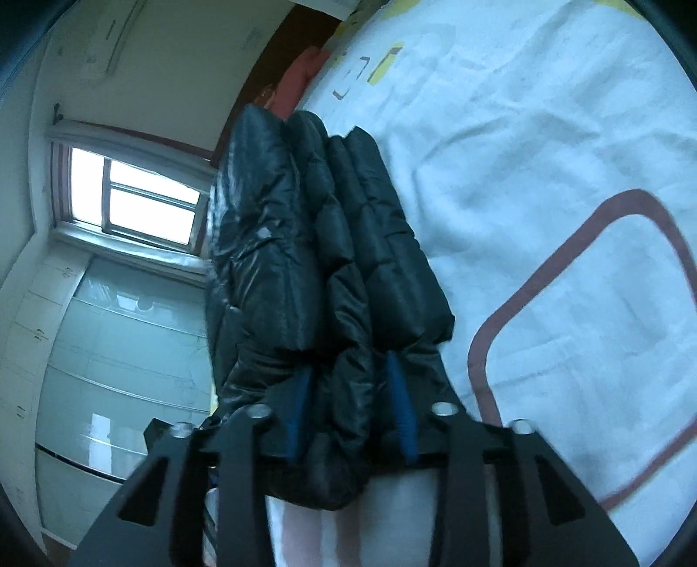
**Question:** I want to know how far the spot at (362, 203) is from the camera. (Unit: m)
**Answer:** It's 0.143 metres away.

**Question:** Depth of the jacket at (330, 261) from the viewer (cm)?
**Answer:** Roughly 12.2 centimetres from the viewpoint.

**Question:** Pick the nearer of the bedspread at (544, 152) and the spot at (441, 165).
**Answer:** Looks like the bedspread at (544, 152).

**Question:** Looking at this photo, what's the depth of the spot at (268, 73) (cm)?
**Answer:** It's 118.8 centimetres away.

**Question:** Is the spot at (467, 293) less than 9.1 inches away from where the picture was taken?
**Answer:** Yes

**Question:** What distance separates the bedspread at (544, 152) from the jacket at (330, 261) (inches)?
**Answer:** They're about 4.5 inches apart.

